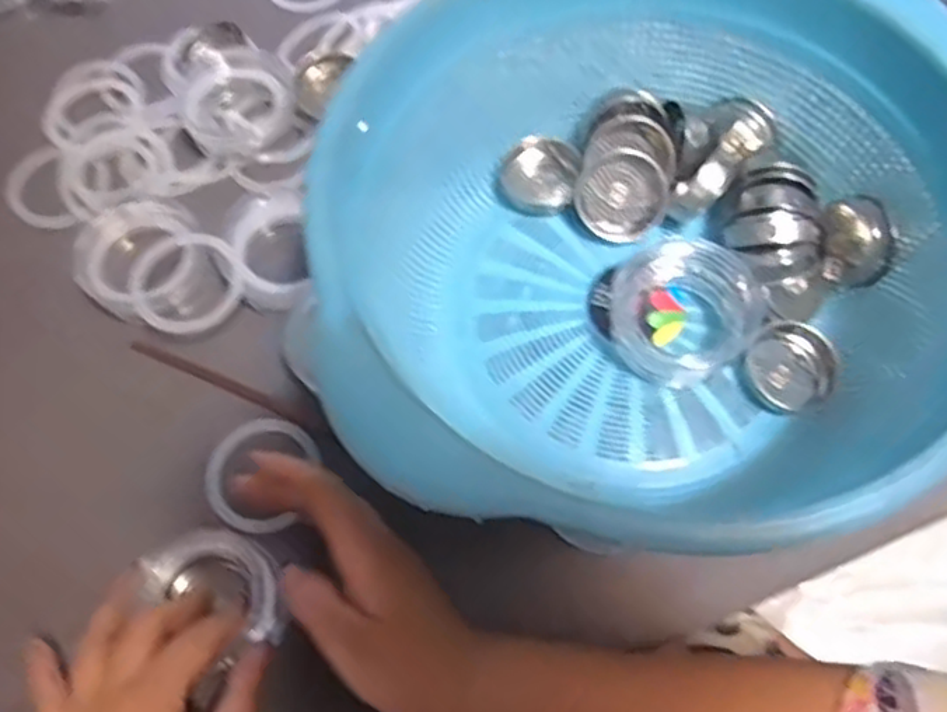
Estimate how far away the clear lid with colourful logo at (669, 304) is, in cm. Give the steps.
Edge pixels: (616, 354), (748, 266)
Physical size ≈ 7.7 cm
Size in pixels = √((748 − 616)² + (354 − 266)²) = 159 px
Focal length ≈ 850 px
Depth = focal length × physical size / size in pixels = 850 × 7.7 / 159 = 41.2 cm
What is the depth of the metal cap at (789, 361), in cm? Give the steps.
Edge pixels: (741, 365), (838, 365)
Physical size ≈ 4.7 cm
Size in pixels = 838 − 741 = 97 px
Depth = focal length × physical size / size in pixels = 850 × 4.7 / 97 = 41.2 cm
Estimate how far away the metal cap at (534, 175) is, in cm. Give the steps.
Edge pixels: (498, 175), (579, 175)
Physical size ≈ 4.4 cm
Size in pixels = 579 − 498 = 81 px
Depth = focal length × physical size / size in pixels = 850 × 4.4 / 81 = 46.2 cm
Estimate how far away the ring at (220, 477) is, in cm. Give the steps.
Edge pixels: (207, 462), (320, 462)
Physical size ≈ 5.8 cm
Size in pixels = 320 − 207 = 113 px
Depth = focal length × physical size / size in pixels = 850 × 5.8 / 113 = 43.6 cm
